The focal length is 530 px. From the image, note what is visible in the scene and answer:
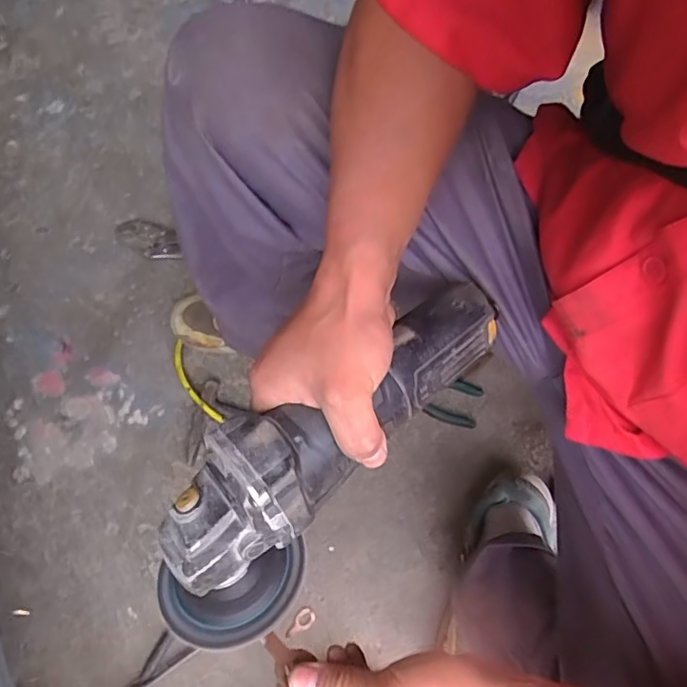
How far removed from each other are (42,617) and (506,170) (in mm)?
777

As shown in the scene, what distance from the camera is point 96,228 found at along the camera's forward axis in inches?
33.98

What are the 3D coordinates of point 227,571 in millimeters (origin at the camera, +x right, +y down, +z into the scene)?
(-65, 129, 301)

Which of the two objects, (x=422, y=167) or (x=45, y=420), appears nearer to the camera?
(x=422, y=167)

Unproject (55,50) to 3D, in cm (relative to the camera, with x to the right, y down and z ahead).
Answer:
(-51.4, -52.2, 94.8)

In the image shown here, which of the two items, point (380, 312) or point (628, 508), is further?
point (628, 508)

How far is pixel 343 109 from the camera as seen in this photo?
12.33 inches

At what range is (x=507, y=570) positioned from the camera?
554 mm

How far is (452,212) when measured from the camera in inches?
15.88

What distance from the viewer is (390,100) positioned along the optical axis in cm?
30.8

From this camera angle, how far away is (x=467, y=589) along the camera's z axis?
56.5 centimetres

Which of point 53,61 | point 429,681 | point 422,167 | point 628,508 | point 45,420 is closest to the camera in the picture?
point 429,681

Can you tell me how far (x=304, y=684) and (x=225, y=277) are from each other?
39.3 centimetres

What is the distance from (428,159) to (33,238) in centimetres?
76.3

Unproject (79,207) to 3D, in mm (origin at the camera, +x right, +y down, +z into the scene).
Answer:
(-439, -225, 883)

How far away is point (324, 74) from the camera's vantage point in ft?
1.148

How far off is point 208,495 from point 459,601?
37.6 centimetres

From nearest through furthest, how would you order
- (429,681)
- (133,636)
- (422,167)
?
(429,681) < (422,167) < (133,636)

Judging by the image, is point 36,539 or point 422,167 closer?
point 422,167

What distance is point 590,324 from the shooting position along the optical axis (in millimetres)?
319

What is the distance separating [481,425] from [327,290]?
529 millimetres

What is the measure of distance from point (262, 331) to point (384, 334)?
379 millimetres

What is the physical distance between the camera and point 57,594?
737 millimetres
